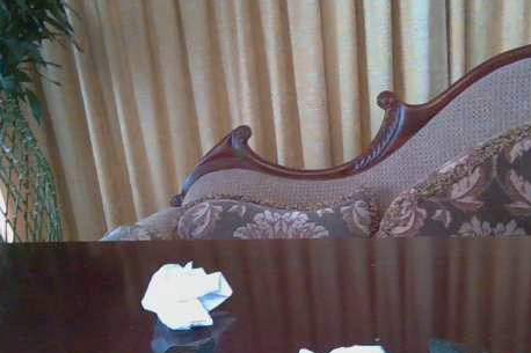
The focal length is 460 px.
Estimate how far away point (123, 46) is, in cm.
225.8
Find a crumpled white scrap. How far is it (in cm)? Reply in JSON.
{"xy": [186, 295], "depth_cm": 36.0}
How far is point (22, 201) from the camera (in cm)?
200.6
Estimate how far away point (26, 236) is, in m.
2.04
